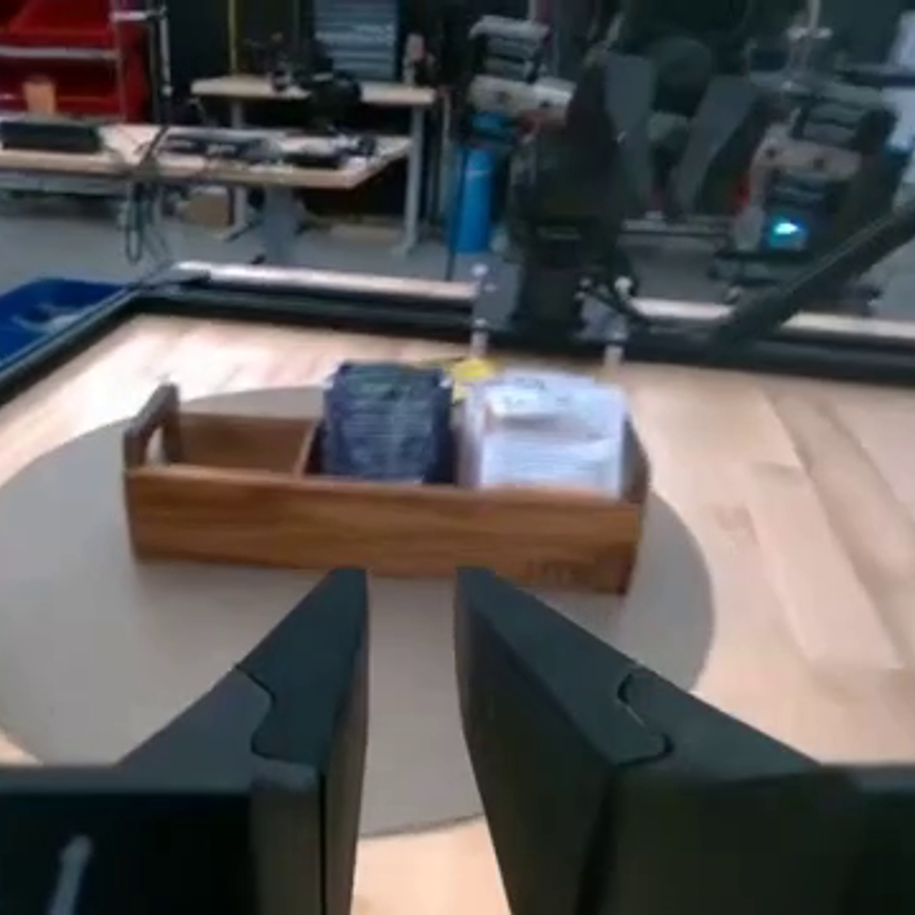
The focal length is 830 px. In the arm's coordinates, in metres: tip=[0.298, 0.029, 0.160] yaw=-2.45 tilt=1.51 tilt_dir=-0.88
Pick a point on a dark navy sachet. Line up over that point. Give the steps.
Dark navy sachet: at (387, 402)
Spot straight below the gripper: below the image
Offset right in the image ≈ 0.016 m
Offset up in the image ≈ 0.303 m
Image right, in the arm's axes = (cos(yaw), sin(yaw)) = (cos(-2.45), sin(-2.45)) = (-0.770, -0.638)
Image up, in the arm's axes = (-sin(yaw), cos(yaw)) = (0.638, -0.770)
Move = offset right × image right + offset up × image up = 0.016 × (-0.770, -0.638) + 0.303 × (0.638, -0.770) = (0.181, -0.244) m
Goal = tip + move = (0.298, 0.029) + (0.181, -0.244) = (0.479, -0.215) m
Length of the move = √(0.181² + (-0.244)²) = 0.304 m
Lined up already (within 0.02 m)? 0.304 ≥ 0.02, so no
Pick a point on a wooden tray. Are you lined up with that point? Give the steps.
Wooden tray: at (227, 504)
Spot straight below the gripper: below the image
Offset right in the image ≈ -0.059 m
Offset up in the image ≈ 0.253 m
Image right, in the arm's axes = (cos(yaw), sin(yaw)) = (cos(-2.45), sin(-2.45)) = (-0.770, -0.638)
Image up, in the arm's axes = (-sin(yaw), cos(yaw)) = (0.638, -0.770)
Move = offset right × image right + offset up × image up = -0.059 × (-0.770, -0.638) + 0.253 × (0.638, -0.770) = (0.207, -0.157) m
Goal = tip + move = (0.298, 0.029) + (0.207, -0.157) = (0.505, -0.128) m
Length of the move = √(0.207² + (-0.157)²) = 0.260 m
Lined up (within 0.02 m)? 0.260 ≥ 0.02, so no
